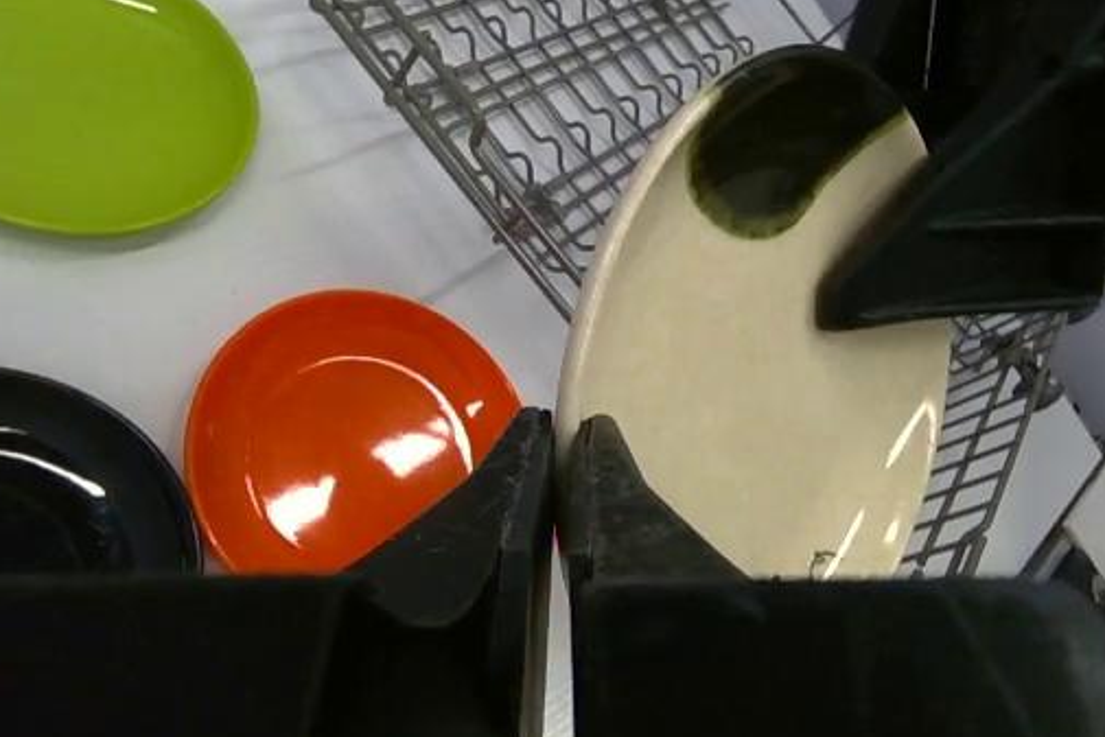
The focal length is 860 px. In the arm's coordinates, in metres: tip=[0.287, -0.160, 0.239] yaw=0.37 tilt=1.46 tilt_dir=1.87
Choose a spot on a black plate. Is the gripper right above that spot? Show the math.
Black plate: pixel (22, 477)
Spot straight below the gripper: (567, 418)
Gap right in the image ≈ -0.089 m
Gap up in the image ≈ 0.044 m, after correcting for the viewing angle (in raw pixels, the point is below the landing spot)
Image right, in the arm's axes = (cos(yaw), sin(yaw)) = (cos(0.37), sin(0.37)) = (0.932, 0.362)
Image up, in the arm's axes = (-sin(yaw), cos(yaw)) = (-0.362, 0.932)
Move = gap right × image right + gap up × image up = -0.089 × (0.932, 0.362) + 0.044 × (-0.362, 0.932) = (-0.099, 0.009) m
New position = tip + move = (0.287, -0.160) + (-0.099, 0.009) = (0.188, -0.151) m
Length of the move = √((-0.099)² + 0.009²) = 0.099 m
Lined up (within 0.02 m)? 0.099 ≥ 0.02, so no
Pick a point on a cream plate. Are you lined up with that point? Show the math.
Cream plate: pixel (777, 431)
Spot straight below the gripper: (567, 418)
Gap right in the image ≈ 0.058 m
Gap up in the image ≈ 0.015 m
Image right, in the arm's axes = (cos(yaw), sin(yaw)) = (cos(0.37), sin(0.37)) = (0.932, 0.362)
Image up, in the arm's axes = (-sin(yaw), cos(yaw)) = (-0.362, 0.932)
Move = gap right × image right + gap up × image up = 0.058 × (0.932, 0.362) + 0.015 × (-0.362, 0.932) = (0.049, 0.035) m
New position = tip + move = (0.287, -0.160) + (0.049, 0.035) = (0.336, -0.125) m
Length of the move = √(0.049² + 0.035²) = 0.060 m
Lined up (within 0.02 m)? 0.060 ≥ 0.02, so no
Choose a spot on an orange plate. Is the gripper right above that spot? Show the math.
Orange plate: pixel (349, 405)
Spot straight below the gripper: (567, 418)
Gap right in the image ≈ 0.018 m, after correcting for the viewing angle (in raw pixels, the point is left of the landing spot)
Gap up in the image ≈ 0.101 m
Image right, in the arm's axes = (cos(yaw), sin(yaw)) = (cos(0.37), sin(0.37)) = (0.932, 0.362)
Image up, in the arm's axes = (-sin(yaw), cos(yaw)) = (-0.362, 0.932)
Move = gap right × image right + gap up × image up = 0.018 × (0.932, 0.362) + 0.101 × (-0.362, 0.932) = (-0.020, 0.101) m
New position = tip + move = (0.287, -0.160) + (-0.020, 0.101) = (0.267, -0.059) m
Length of the move = √((-0.020)² + 0.101²) = 0.103 m
Lined up (within 0.02 m)? 0.103 ≥ 0.02, so no
